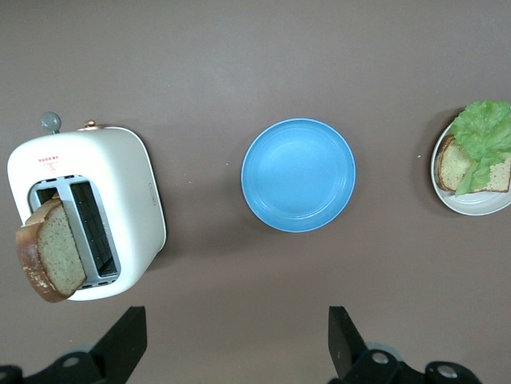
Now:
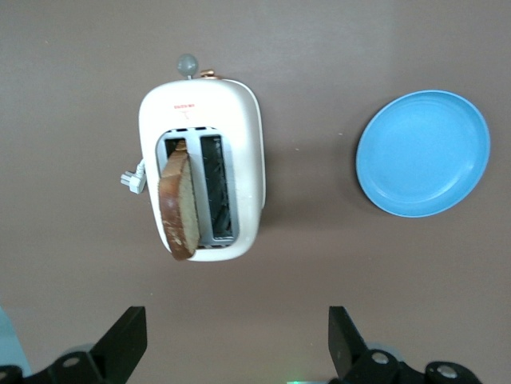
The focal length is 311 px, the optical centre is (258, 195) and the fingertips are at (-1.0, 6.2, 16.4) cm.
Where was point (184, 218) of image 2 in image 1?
[51, 262]
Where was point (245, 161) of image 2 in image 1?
[115, 201]
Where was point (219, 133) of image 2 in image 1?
[87, 179]
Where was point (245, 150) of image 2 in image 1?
[113, 191]
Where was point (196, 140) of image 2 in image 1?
[66, 188]
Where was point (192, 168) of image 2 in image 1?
[67, 213]
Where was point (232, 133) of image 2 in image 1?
[99, 178]
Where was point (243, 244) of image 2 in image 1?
[127, 278]
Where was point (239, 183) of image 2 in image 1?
[113, 222]
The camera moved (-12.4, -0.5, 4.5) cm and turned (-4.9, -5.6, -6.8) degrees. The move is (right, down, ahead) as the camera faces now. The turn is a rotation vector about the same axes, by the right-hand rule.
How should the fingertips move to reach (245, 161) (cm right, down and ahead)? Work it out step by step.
Match in image 1: (115, 201)
Lens distortion: small
Without the rotation = (115, 201) rotated by (4.9, 5.6, 6.8) degrees = (152, 160)
Shift in x = 152 − 245 = -93 px
Pixels from centre = 152 − 258 = -106 px
Depth = (focal length × move right − pixels from centre × move ahead) ÷ shift = (311 × (-12.4) − (-106) × 4.5) ÷ (-93) = (-3856.4 − (-477)) ÷ (-93) = -3379.4 ÷ (-93) = 36.3 cm
Right of the camera = (x − centre x) × depth ÷ focal length = (245 − 258) × 36.3 ÷ 311 = -1.5 cm
Down from the camera = (y − centre y) × depth ÷ focal length = (161 − 195) × 36.3 ÷ 311 = -4.0 cm
From the fingertips = (right, down, depth) − fingertips = (-1.5, -4.0, 36.3) − (-1.0, 6.2, 16.4) = (-0.5, -10.2, 19.9) cm
Between the fingers? no
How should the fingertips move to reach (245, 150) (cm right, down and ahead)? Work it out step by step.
Match in image 1: (113, 191)
Lens distortion: small
Without the rotation = (113, 191) rotated by (4.9, 5.6, 6.8) degrees = (151, 150)
Shift in x = 151 − 245 = -94 px
Pixels from centre = 151 − 258 = -107 px
Depth = (focal length × move right − pixels from centre × move ahead) ÷ shift = (311 × (-12.4) − (-107) × 4.5) ÷ (-94) = (-3856.4 − (-481.5)) ÷ (-94) = -3374.9 ÷ (-94) = 35.9 cm
Right of the camera = (x − centre x) × depth ÷ focal length = (245 − 258) × 35.9 ÷ 311 = -1.5 cm
Down from the camera = (y − centre y) × depth ÷ focal length = (150 − 195) × 35.9 ÷ 311 = -5.2 cm
From the fingertips = (right, down, depth) − fingertips = (-1.5, -5.2, 35.9) − (-1.0, 6.2, 16.4) = (-0.5, -11.4, 19.5) cm
Between the fingers? no
